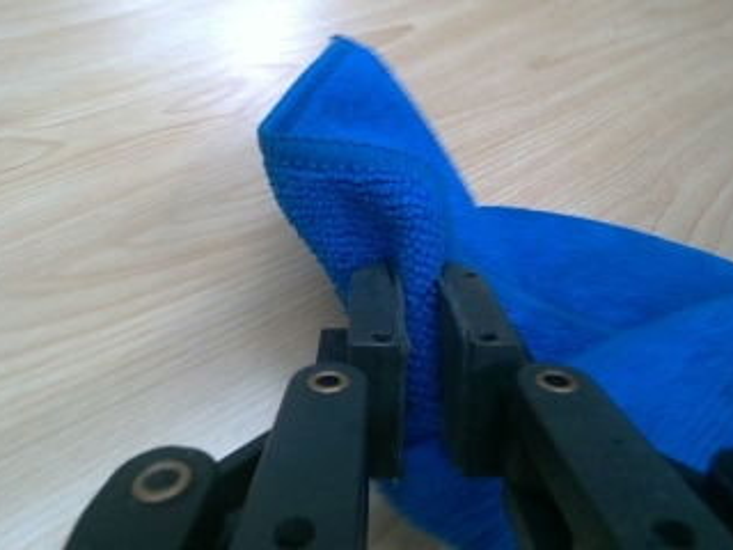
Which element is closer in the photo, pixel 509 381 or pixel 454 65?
pixel 509 381

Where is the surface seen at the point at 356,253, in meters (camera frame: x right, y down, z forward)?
(-0.002, -0.005, 0.113)

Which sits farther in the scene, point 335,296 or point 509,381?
point 335,296

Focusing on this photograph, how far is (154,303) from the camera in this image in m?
0.15

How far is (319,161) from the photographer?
103 mm

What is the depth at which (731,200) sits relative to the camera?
0.22m

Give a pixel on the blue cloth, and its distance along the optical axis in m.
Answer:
(358, 173), 0.101 m

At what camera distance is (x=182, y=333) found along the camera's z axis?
142mm

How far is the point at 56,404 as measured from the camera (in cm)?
12.6

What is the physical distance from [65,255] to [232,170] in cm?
6.1

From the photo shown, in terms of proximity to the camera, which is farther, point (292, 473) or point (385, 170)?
point (385, 170)

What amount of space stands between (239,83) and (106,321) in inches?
4.50

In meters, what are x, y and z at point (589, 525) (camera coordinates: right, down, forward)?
(0.023, 0.026, 0.051)

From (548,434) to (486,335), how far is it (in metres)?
0.02

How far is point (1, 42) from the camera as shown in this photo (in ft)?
0.63

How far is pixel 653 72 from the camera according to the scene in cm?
26.9

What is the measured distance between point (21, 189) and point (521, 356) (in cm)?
16.3

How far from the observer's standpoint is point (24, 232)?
0.493 feet
